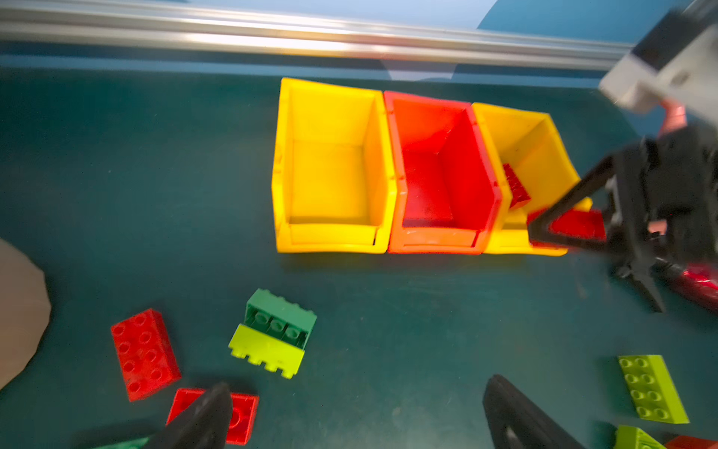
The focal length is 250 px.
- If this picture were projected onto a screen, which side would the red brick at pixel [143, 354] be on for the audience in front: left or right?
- left
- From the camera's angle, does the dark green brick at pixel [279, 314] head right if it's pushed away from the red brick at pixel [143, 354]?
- yes
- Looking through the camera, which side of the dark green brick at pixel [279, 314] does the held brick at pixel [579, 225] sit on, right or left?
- right
